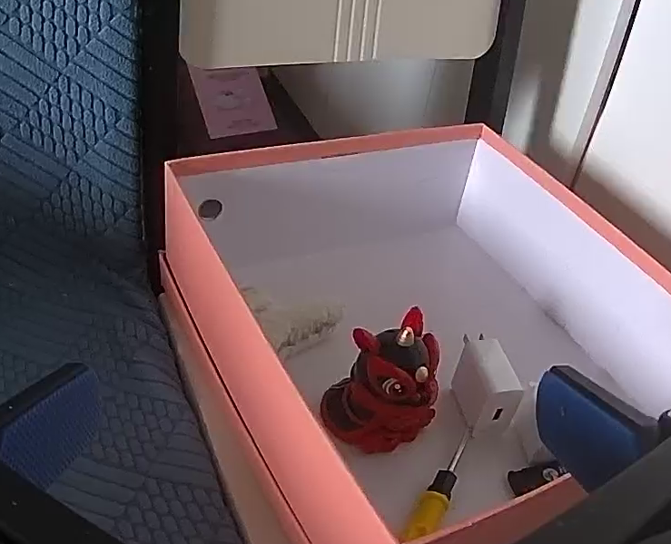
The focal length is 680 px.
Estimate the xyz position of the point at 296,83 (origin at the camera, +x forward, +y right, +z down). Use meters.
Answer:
(1.508, -0.087, -0.422)

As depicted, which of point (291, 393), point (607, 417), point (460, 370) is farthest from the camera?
point (460, 370)

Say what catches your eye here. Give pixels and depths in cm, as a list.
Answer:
- pink box (259, 442): 39.6 cm
- red figurine (383, 393): 42.6 cm

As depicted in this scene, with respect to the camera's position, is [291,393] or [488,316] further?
[488,316]

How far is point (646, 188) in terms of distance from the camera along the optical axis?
2.053 feet

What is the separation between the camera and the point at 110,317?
1.692ft

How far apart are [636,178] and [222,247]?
405 millimetres

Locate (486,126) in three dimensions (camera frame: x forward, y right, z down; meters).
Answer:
(0.618, 0.140, -0.133)

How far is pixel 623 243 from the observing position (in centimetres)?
49.9

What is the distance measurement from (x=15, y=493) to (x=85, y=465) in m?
0.364

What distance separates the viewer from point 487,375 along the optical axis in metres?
0.459

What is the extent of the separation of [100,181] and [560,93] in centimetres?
48.0

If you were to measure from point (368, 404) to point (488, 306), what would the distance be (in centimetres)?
20.5

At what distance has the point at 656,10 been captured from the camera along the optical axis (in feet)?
1.841

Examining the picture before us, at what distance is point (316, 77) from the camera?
1.397 metres

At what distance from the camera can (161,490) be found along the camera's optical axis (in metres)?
0.398

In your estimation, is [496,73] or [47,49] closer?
[47,49]

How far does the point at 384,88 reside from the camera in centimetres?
114.5
